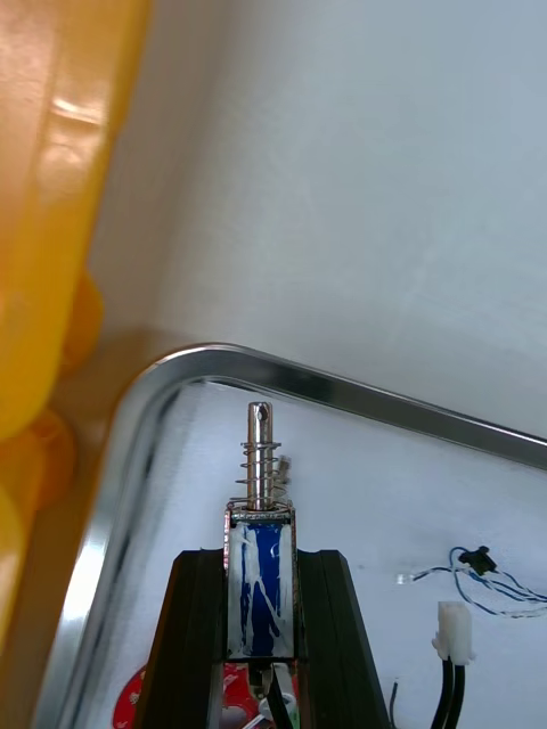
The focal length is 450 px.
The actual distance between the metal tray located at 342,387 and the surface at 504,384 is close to 9 cm.
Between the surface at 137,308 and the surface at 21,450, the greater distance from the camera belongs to the surface at 137,308.
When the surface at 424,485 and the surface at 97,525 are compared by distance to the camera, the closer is the surface at 97,525.
